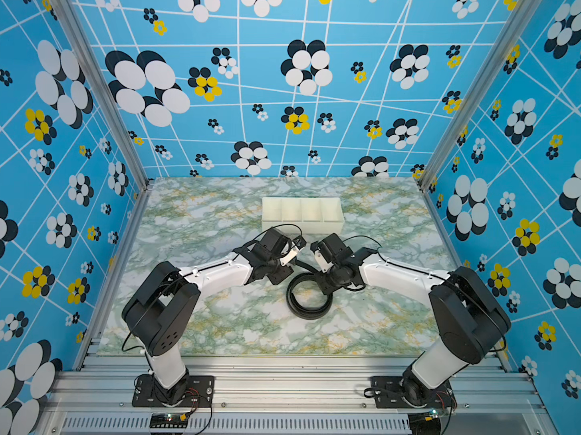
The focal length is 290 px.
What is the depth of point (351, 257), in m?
0.68
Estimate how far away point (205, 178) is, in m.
1.25
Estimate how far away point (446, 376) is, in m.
0.57
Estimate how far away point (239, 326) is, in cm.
86.4
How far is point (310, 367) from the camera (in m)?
0.82
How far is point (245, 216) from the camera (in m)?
1.12
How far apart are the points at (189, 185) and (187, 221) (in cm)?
19.1
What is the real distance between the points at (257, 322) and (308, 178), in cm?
63.9
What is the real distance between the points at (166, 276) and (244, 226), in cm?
62.0
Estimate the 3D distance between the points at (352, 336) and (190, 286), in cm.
56.6
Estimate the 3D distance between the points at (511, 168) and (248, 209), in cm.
83.4
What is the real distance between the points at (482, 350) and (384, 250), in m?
0.59
